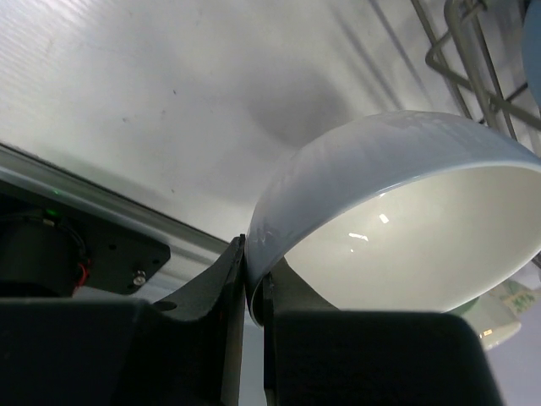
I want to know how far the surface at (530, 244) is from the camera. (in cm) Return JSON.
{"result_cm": 13.5}

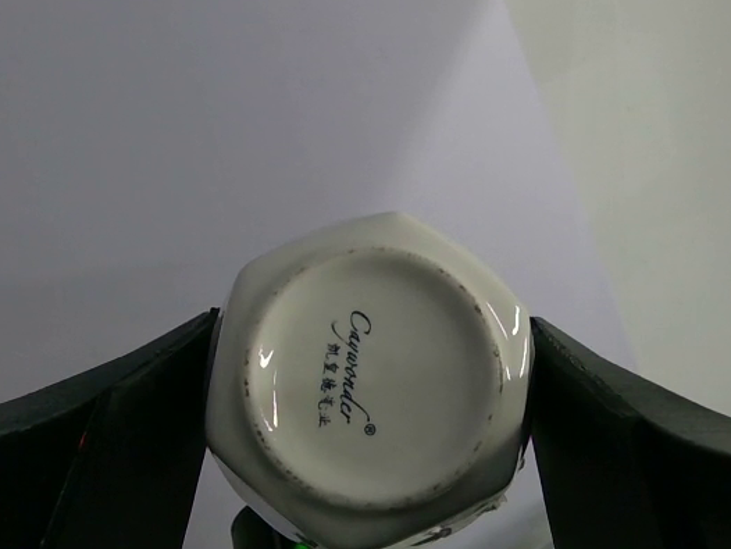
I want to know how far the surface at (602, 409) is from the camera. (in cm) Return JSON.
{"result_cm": 8.7}

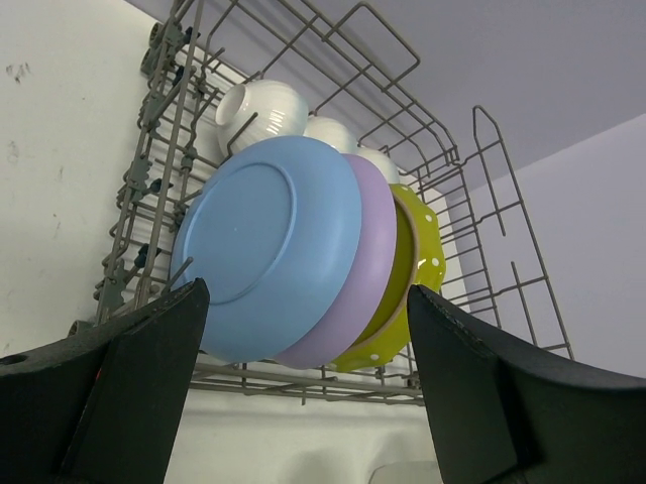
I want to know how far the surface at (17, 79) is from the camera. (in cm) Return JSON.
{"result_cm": 35.9}

